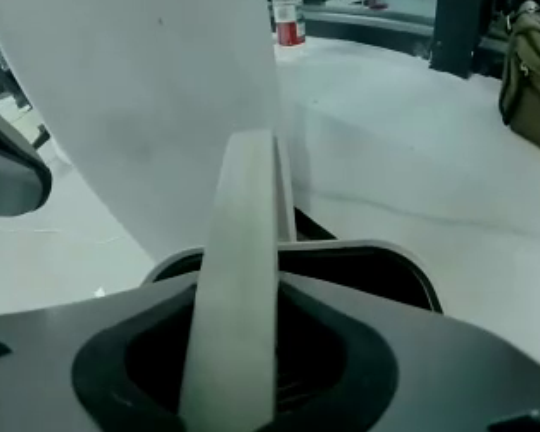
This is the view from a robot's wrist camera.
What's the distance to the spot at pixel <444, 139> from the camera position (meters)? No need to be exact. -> It's roughly 0.30 meters from the lens.
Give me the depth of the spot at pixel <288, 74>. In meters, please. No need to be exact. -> It's roughly 0.45 meters from the lens.
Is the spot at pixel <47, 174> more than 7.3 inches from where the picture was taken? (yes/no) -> No
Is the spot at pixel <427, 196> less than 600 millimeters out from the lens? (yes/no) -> Yes
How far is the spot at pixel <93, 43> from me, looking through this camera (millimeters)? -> About 160 millimeters from the camera.
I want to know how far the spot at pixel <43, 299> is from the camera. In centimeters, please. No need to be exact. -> 61 centimeters.
